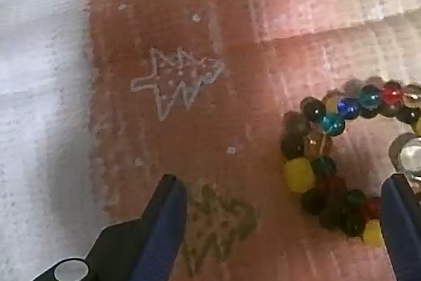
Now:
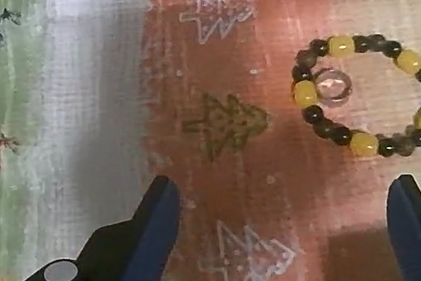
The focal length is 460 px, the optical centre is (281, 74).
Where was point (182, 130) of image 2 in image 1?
hidden
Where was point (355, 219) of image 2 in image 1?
out of view
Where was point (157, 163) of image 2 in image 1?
out of view
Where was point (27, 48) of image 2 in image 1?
out of view
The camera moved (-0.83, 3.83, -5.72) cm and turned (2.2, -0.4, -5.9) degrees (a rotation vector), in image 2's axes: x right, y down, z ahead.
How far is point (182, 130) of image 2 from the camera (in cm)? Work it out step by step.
In image 1: hidden, so can't triangulate
Estimated depth ≈ 22.6 cm
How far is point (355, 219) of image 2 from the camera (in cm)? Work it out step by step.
In image 1: out of view, so can't triangulate
Estimated depth ≈ 20.8 cm
